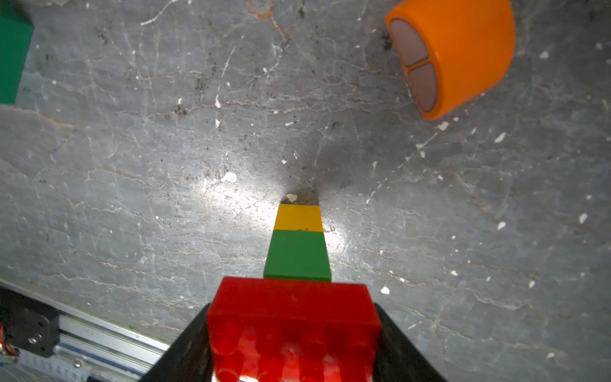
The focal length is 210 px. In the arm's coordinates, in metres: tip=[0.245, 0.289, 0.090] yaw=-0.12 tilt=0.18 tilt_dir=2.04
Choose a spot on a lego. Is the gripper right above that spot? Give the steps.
Lego: at (289, 329)
Spot straight below the gripper: (295, 313)
Offset right in the image ≈ 0.000 m
Offset up in the image ≈ 0.010 m (measured in the arm's xy plane; from this camera angle, the point appears below the landing spot)
Image right, in the arm's axes = (cos(yaw), sin(yaw)) = (cos(-0.12), sin(-0.12)) = (0.993, -0.120)
Image up, in the arm's axes = (-sin(yaw), cos(yaw)) = (0.120, 0.993)
Move = offset right × image right + offset up × image up = 0.000 × (0.993, -0.120) + 0.010 × (0.120, 0.993) = (0.001, 0.010) m
Goal = tip + move = (0.245, 0.289) + (0.001, 0.010) = (0.246, 0.299) m
Length of the move = √(0.001² + 0.010²) = 0.010 m
Lined up (within 0.02 m)? 0.010 < 0.02, so yes
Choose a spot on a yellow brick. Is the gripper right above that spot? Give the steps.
Yellow brick: at (296, 218)
Spot straight below the gripper: (295, 313)
Offset right in the image ≈ -0.005 m
Offset up in the image ≈ 0.017 m
Image right, in the arm's axes = (cos(yaw), sin(yaw)) = (cos(-0.12), sin(-0.12)) = (0.993, -0.120)
Image up, in the arm's axes = (-sin(yaw), cos(yaw)) = (0.120, 0.993)
Move = offset right × image right + offset up × image up = -0.005 × (0.993, -0.120) + 0.017 × (0.120, 0.993) = (-0.003, 0.017) m
Goal = tip + move = (0.245, 0.289) + (-0.003, 0.017) = (0.242, 0.306) m
Length of the move = √((-0.003)² + 0.017²) = 0.017 m
Lined up (within 0.02 m)? 0.017 < 0.02, so yes
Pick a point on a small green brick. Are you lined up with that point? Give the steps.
Small green brick: at (298, 258)
Spot straight below the gripper: (295, 313)
Offset right in the image ≈ -0.001 m
Offset up in the image ≈ 0.013 m
Image right, in the arm's axes = (cos(yaw), sin(yaw)) = (cos(-0.12), sin(-0.12)) = (0.993, -0.120)
Image up, in the arm's axes = (-sin(yaw), cos(yaw)) = (0.120, 0.993)
Move = offset right × image right + offset up × image up = -0.001 × (0.993, -0.120) + 0.013 × (0.120, 0.993) = (0.001, 0.013) m
Goal = tip + move = (0.245, 0.289) + (0.001, 0.013) = (0.246, 0.302) m
Length of the move = √(0.001² + 0.013²) = 0.013 m
Lined up (within 0.02 m)? 0.013 < 0.02, so yes
